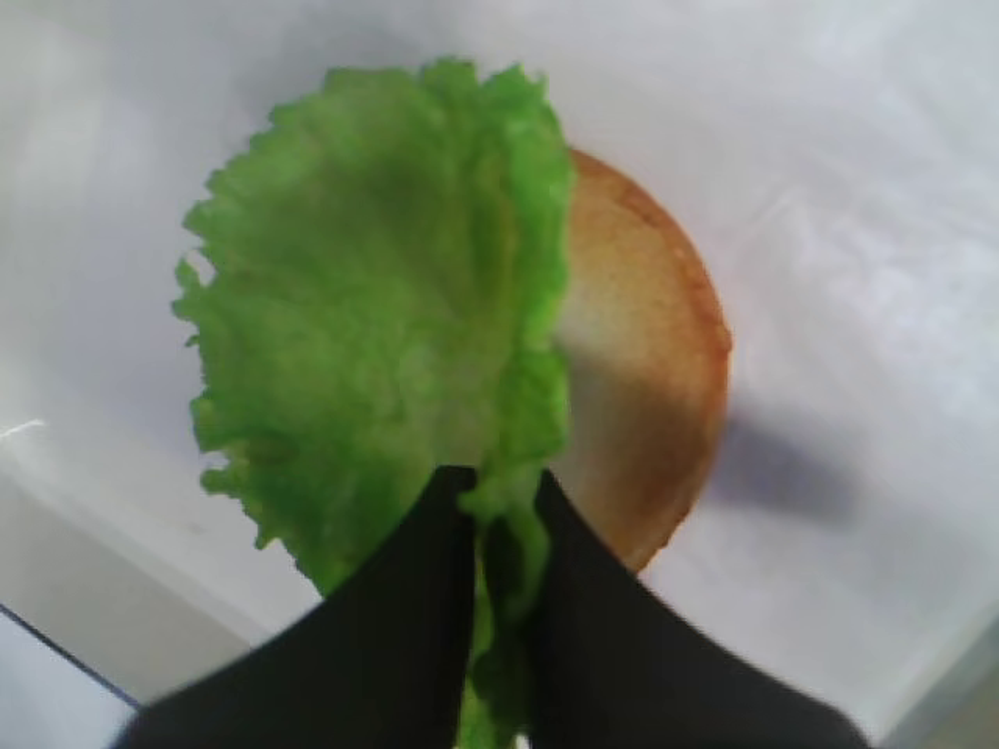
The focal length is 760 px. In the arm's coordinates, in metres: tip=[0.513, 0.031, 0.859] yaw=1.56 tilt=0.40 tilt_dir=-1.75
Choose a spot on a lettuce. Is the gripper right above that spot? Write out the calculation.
Lettuce: pixel (383, 233)
Where the gripper would land: (567, 426)
Error right in the picture ≈ -0.027 m
Error up in the picture ≈ 0.041 m
Picture right, in the arm's axes = (cos(yaw), sin(yaw)) = (cos(1.56), sin(1.56)) = (0.011, 1.000)
Picture up, in the arm's axes = (-sin(yaw), cos(yaw)) = (-1.000, 0.011)
Move = error right × picture right + error up × picture up = -0.027 × (0.011, 1.000) + 0.041 × (-1.000, 0.011) = (-0.041, -0.027) m
New position = tip + move = (0.513, 0.031) + (-0.041, -0.027) = (0.472, 0.004) m
Length of the move = √((-0.041)² + (-0.027)²) = 0.049 m
Lined up (within 0.02 m)? 0.049 ≥ 0.02, so no
